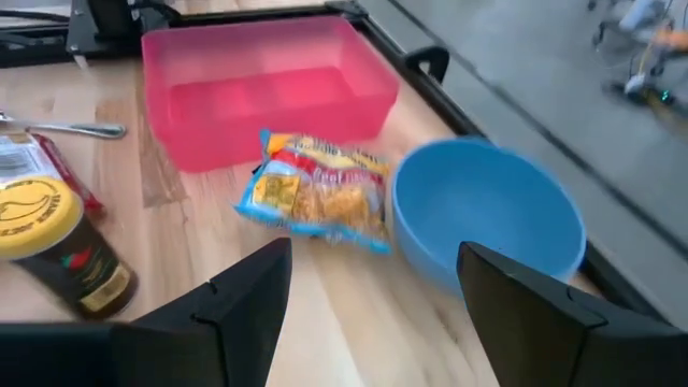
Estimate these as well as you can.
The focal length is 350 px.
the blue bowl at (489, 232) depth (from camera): 13.0 in
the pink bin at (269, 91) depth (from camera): 18.4 in
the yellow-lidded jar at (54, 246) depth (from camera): 7.6 in
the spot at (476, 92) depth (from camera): 87.2 in
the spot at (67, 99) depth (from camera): 16.5 in
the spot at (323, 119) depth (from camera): 14.5 in
